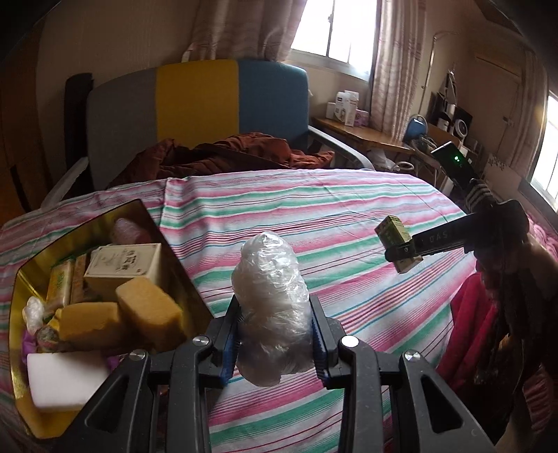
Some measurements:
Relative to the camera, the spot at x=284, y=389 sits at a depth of 16.7cm.
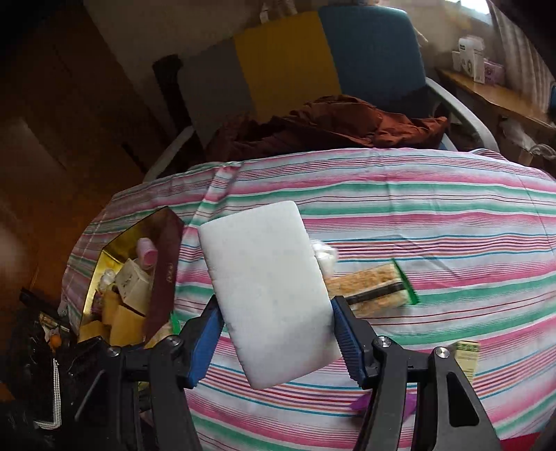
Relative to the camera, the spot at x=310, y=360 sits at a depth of 11.2cm.
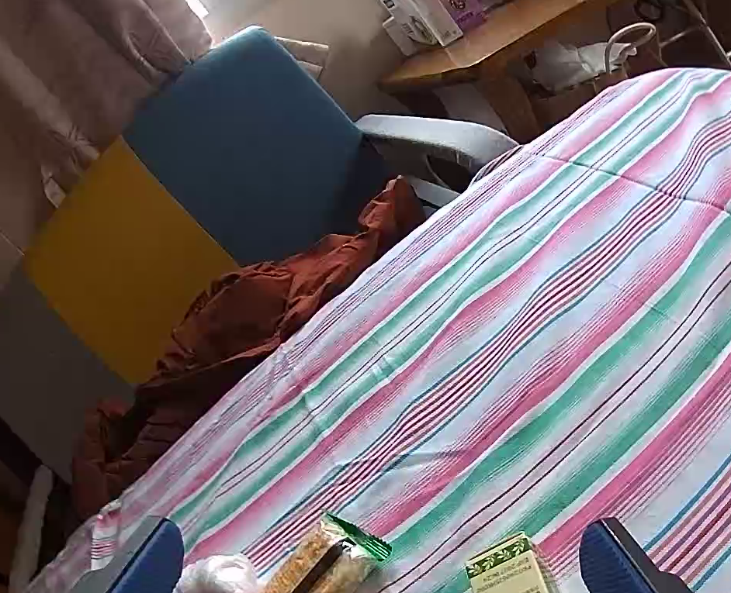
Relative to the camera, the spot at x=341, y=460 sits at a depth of 33.1cm.
